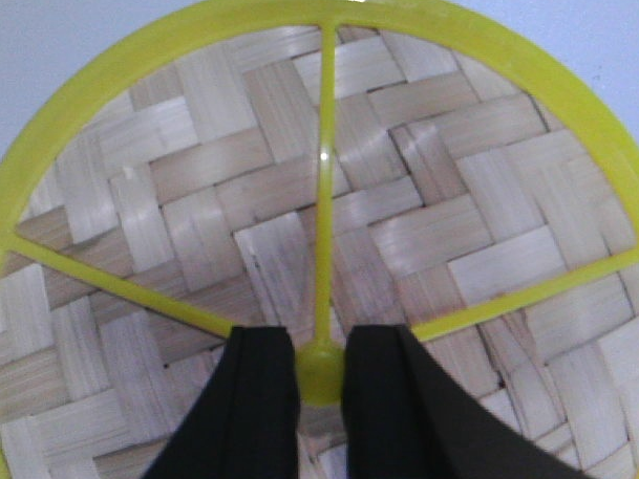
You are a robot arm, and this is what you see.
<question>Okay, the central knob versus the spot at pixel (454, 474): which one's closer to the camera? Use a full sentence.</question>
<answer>Depth-wise, of the central knob and the spot at pixel (454, 474), the nearer is the spot at pixel (454, 474).</answer>
